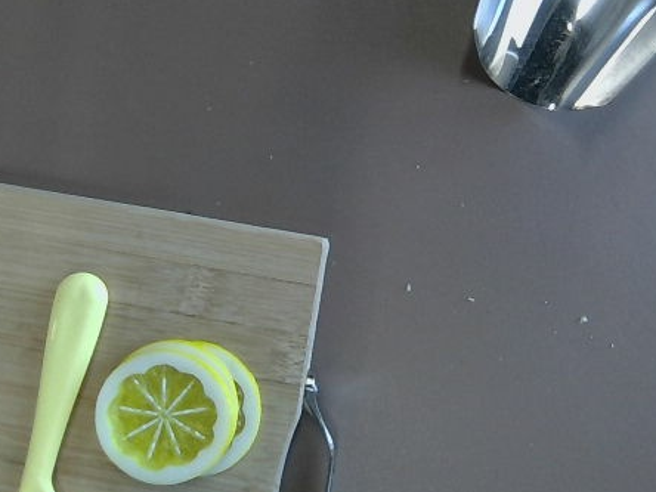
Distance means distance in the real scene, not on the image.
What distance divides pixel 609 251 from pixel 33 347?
0.855 ft

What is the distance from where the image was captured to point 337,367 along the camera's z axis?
0.32 meters

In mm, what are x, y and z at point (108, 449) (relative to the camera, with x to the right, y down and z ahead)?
(-92, 86, 300)

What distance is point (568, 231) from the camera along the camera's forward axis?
304 mm

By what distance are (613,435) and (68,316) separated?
248 mm

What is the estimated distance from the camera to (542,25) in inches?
10.97

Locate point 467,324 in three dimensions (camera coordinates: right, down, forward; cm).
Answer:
(6.4, 3.6, 31.2)

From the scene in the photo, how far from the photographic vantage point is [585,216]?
0.993 ft

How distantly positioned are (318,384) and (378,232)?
76 mm

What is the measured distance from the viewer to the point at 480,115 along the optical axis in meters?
0.30

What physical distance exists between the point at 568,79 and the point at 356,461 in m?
0.20

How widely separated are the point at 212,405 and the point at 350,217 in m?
0.10

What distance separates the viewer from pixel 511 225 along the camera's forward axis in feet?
1.00

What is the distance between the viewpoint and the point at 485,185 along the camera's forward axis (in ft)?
1.00

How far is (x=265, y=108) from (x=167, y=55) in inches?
2.01

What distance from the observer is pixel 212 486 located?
1.020ft

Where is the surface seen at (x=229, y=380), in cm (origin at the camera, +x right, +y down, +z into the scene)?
(-4.1, 5.7, 29.7)

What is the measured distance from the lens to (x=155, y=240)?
0.30 meters
